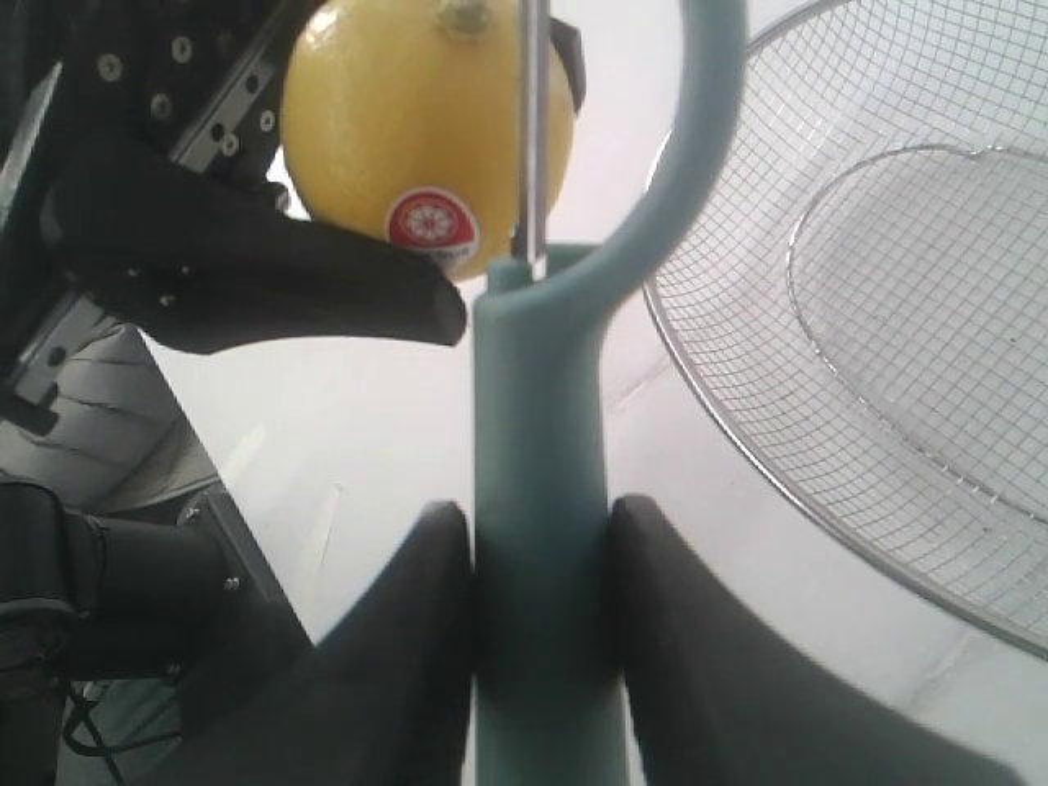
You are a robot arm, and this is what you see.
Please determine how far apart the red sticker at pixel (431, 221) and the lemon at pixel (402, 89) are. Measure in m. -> 0.025 m.
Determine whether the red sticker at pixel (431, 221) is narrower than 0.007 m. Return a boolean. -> False
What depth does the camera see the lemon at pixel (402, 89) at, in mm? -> 148 mm.
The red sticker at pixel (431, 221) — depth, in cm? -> 15.6 cm.
